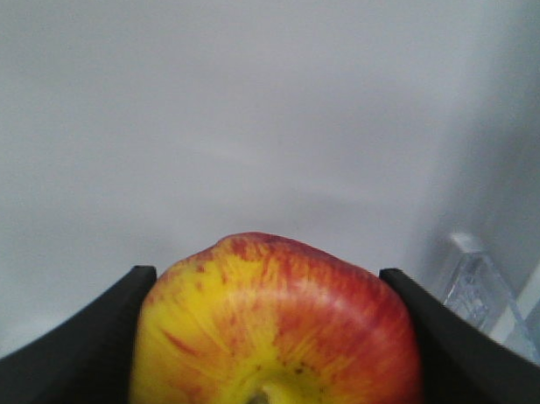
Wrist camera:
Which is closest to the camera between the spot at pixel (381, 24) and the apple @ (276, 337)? The apple @ (276, 337), by the look of it.
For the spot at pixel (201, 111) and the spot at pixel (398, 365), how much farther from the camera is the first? It's 9.2 cm deeper.
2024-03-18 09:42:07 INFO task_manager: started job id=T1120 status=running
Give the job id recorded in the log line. T1120
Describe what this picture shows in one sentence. A red and yellow apple sits between two dark gripper fingers in front of a plain pale grey surface, with a clear plastic-looking piece at the right.
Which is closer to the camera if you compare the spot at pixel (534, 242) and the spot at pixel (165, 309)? Closer: the spot at pixel (165, 309)
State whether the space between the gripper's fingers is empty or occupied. It is occupied.
